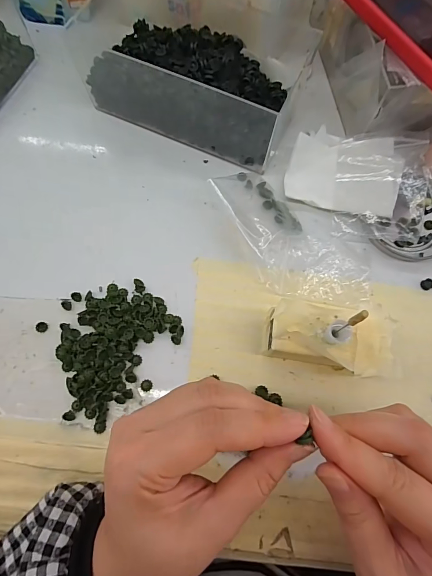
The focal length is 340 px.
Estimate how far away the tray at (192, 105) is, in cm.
30.0
